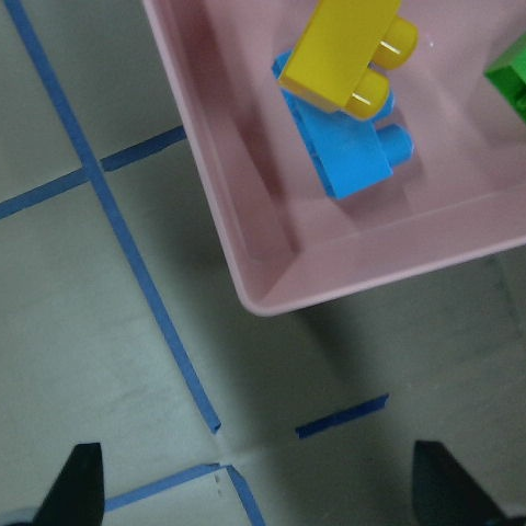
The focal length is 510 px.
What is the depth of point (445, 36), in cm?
34.4
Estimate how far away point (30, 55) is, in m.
0.354
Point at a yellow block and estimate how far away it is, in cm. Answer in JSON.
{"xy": [351, 33], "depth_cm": 28.2}
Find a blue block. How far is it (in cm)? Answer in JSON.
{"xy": [353, 153], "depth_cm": 32.8}
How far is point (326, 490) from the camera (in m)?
0.421
